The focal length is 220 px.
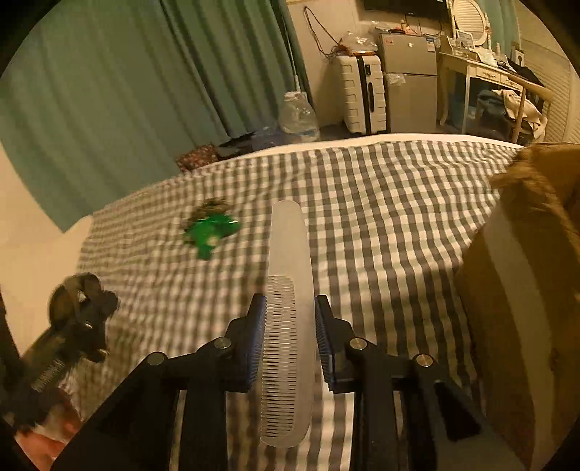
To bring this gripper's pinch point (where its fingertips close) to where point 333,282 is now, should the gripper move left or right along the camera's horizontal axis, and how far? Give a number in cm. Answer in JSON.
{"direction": "right", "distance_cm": 4.0}

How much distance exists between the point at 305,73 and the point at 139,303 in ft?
5.96

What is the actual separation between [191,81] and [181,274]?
1.91 meters

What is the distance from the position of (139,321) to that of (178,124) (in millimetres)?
1591

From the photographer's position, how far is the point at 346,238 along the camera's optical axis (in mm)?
230

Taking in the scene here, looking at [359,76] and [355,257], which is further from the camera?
[359,76]

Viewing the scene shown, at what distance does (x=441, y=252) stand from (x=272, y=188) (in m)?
0.23

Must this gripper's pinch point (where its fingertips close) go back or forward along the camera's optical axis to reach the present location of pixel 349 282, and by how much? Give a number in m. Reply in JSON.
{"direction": "forward", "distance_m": 0.072}

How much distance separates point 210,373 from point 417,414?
67 mm

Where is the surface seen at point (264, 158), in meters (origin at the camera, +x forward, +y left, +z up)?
(0.333, 0.041, 0.133)

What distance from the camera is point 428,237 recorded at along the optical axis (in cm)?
20.4

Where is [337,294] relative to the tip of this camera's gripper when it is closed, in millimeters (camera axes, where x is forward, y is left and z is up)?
(69, -42, -11)

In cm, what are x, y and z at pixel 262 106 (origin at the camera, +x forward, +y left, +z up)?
(165.5, 23.5, 117.2)

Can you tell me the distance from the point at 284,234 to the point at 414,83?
1.57 metres

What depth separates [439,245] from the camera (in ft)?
0.64

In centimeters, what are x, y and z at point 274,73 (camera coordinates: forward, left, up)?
(140.9, 12.4, 135.8)

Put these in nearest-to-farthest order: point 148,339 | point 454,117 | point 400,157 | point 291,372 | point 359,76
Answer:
point 291,372 < point 148,339 < point 400,157 < point 359,76 < point 454,117

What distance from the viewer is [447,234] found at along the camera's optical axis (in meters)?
0.20

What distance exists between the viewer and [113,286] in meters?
0.29

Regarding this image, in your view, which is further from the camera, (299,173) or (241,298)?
(299,173)

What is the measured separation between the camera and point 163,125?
1.17m

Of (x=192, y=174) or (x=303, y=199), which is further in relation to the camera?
(x=192, y=174)

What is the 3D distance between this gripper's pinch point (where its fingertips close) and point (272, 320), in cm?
1.8

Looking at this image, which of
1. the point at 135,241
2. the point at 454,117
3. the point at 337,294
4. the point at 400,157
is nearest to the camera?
the point at 337,294

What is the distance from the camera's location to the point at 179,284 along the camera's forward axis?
256 millimetres

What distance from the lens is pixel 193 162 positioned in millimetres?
1430

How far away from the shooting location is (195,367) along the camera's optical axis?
0.06 meters
